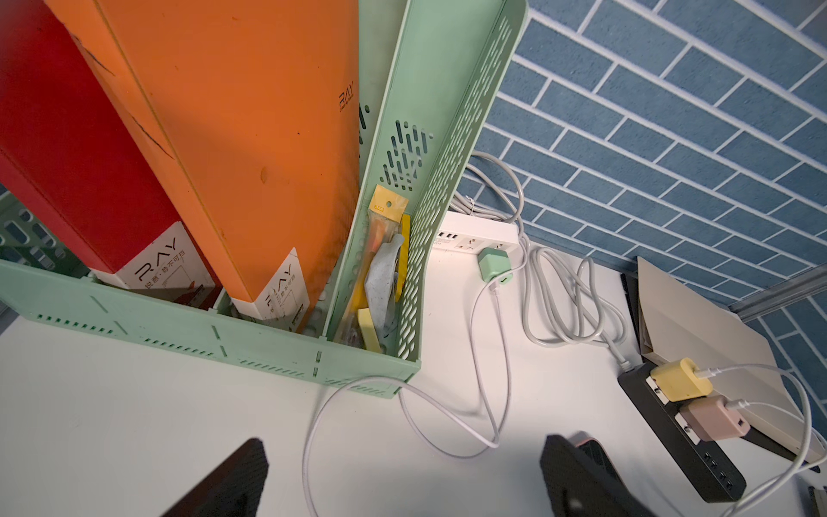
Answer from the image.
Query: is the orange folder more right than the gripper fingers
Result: No.
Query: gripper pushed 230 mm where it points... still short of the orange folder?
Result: No.
